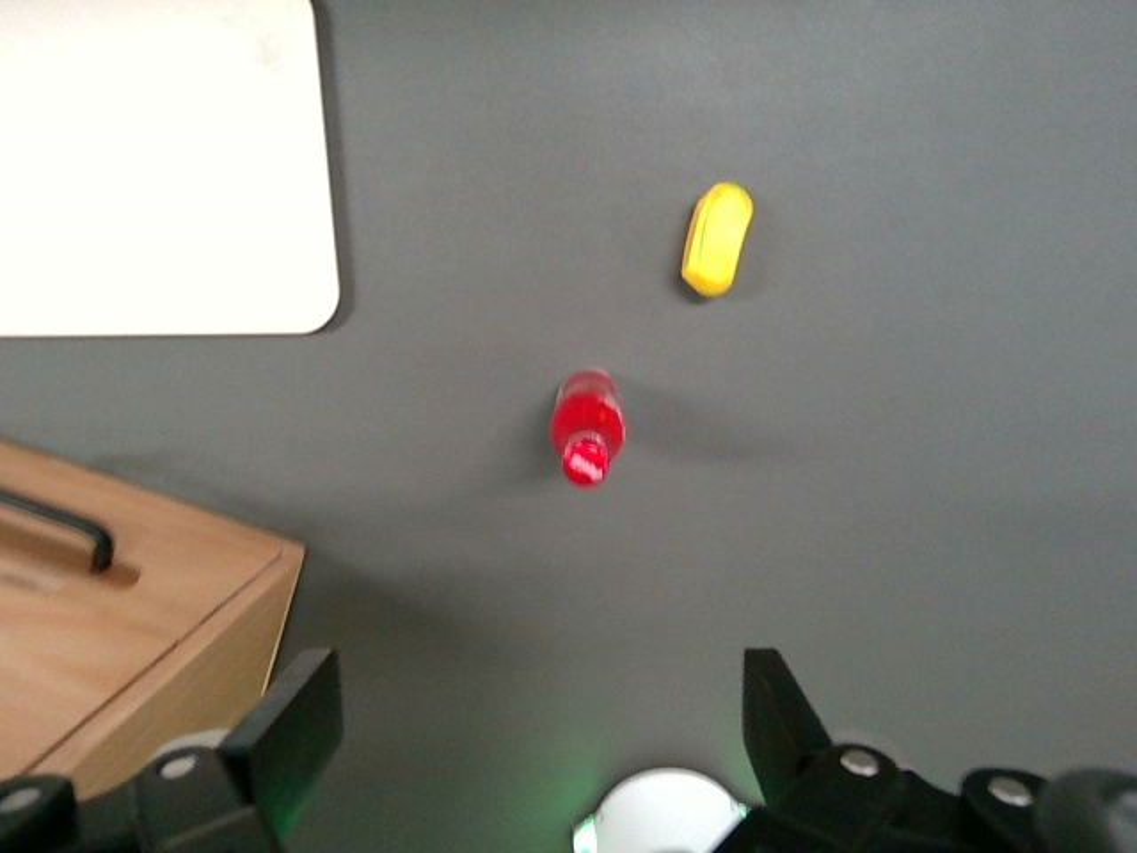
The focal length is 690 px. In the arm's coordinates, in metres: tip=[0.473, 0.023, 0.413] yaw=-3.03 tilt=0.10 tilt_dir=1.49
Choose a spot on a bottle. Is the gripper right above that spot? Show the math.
Bottle: pixel (587, 430)
Spot straight below the gripper: (572, 403)
Gap right in the image ~ 0.010 m
Gap up in the image ~ -0.010 m
Image right, in the arm's axes = (cos(yaw), sin(yaw)) = (cos(-3.03), sin(-3.03)) = (-0.994, -0.111)
Image up, in the arm's axes = (-sin(yaw), cos(yaw)) = (0.111, -0.994)
Move = gap right * image right + gap up * image up = 0.010 * (-0.994, -0.111) + (-0.010) * (0.111, -0.994) = (-0.011, 0.009) m
Target = tip + move = (0.473, 0.023) + (-0.011, 0.009) = (0.462, 0.032) m
Length of the move = sqrt((-0.011)**2 + 0.009**2) = 0.014 m
Lined up (within 0.02 m)? 0.014 < 0.02, so yes
